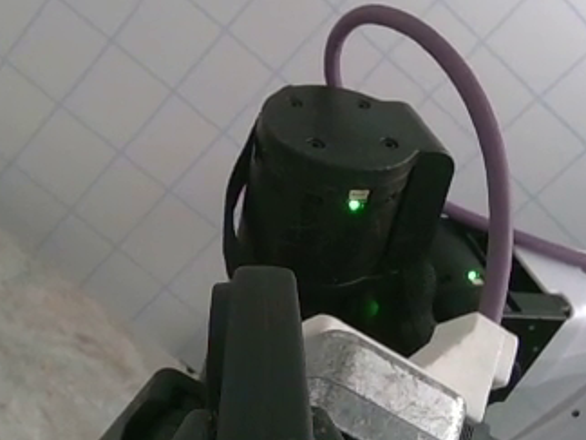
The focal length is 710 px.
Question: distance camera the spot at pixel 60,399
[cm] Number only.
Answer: 57.9

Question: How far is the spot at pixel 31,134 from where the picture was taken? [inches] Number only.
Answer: 28.2

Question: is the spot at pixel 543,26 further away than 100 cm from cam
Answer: no

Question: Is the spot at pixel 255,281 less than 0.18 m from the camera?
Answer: yes

